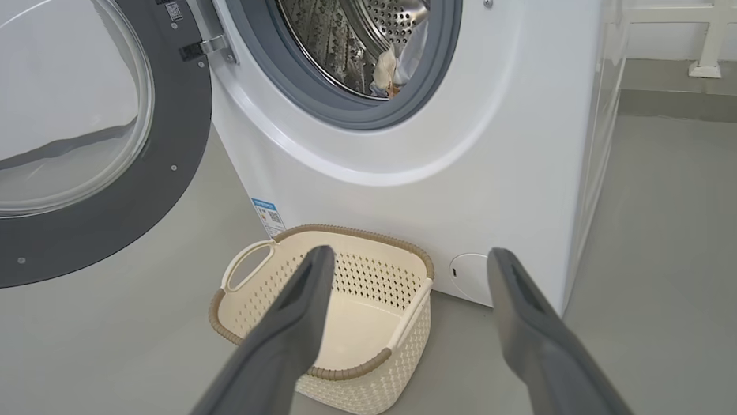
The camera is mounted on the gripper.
### The spot at pixel (58, 406) is how far from the camera? Roughly is fine.
61 cm

### Work out whether the spot at pixel (430, 188) or the spot at pixel (291, 149) is the more distant one.
the spot at pixel (291, 149)

### How far is it from the spot at pixel (291, 149) over to the spot at pixel (545, 16)? Roughly is fine.
40 cm

### Depth of the spot at pixel (545, 16) from the viewer? Roughly is fine.
30 cm

